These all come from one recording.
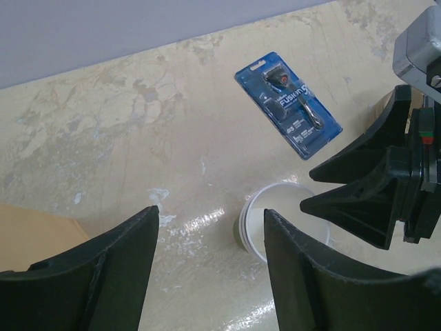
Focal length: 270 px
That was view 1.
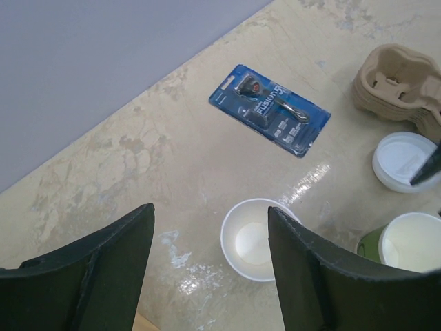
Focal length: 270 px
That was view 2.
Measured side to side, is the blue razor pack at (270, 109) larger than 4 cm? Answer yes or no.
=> yes
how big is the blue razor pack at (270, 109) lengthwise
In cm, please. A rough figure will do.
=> Physically, the blue razor pack at (270, 109) is about 20 cm in length.
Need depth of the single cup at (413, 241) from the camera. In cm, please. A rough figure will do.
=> Seen from the camera, the single cup at (413, 241) lies at a depth of 35 cm.
